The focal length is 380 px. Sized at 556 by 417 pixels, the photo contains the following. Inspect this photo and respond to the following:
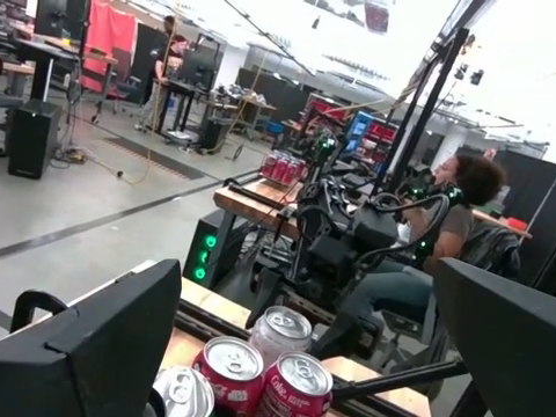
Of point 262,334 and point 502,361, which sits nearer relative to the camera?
point 502,361

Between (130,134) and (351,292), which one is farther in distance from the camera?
(130,134)

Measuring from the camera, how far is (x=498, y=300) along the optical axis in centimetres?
8.0

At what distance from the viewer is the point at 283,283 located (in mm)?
486

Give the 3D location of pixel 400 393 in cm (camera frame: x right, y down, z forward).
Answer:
(26.0, 39.4, 79.2)

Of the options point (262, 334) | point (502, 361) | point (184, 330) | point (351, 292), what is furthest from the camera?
point (184, 330)

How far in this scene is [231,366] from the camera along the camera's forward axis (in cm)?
31.7

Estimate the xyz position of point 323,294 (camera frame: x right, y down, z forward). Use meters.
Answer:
(0.058, 0.110, 0.477)

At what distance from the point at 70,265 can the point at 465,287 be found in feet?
8.404

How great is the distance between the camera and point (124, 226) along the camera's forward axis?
2998 mm

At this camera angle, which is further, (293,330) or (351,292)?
(351,292)

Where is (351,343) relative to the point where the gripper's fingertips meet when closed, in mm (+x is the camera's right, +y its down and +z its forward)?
(78, 141, 337)

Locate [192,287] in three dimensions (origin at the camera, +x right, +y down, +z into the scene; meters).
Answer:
(-0.215, 0.201, 0.946)

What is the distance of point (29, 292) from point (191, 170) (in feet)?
14.602

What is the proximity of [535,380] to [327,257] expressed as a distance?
0.390 meters

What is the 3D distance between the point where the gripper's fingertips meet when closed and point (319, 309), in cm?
38.2

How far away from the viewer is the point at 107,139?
494.4 cm

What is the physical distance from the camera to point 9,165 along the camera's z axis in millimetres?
3157

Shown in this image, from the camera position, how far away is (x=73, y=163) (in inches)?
150.88

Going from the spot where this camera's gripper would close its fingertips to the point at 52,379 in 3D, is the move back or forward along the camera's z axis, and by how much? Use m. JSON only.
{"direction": "back", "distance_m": 0.055}

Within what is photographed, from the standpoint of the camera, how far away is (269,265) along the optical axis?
1.635ft

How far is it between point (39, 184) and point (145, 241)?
3.705ft

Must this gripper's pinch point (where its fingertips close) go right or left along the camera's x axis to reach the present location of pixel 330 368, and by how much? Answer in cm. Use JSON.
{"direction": "right", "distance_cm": 10.7}

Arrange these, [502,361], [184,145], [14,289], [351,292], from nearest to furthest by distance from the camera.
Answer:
1. [502,361]
2. [351,292]
3. [14,289]
4. [184,145]

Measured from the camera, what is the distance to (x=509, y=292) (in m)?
0.080

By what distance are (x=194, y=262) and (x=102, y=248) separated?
28.26 inches

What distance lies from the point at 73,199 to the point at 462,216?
2.900 m
